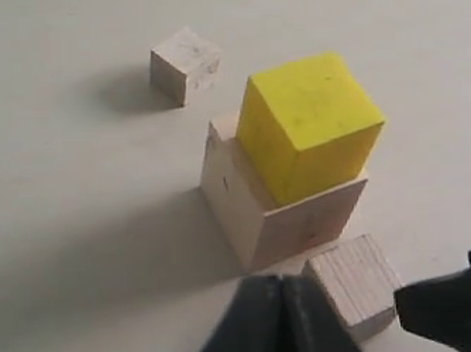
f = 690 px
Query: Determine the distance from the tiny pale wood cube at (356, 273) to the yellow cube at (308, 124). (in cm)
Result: 10.4 cm
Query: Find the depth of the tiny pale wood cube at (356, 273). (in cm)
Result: 42.9 cm
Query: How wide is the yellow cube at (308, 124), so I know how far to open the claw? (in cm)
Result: 8.2 cm
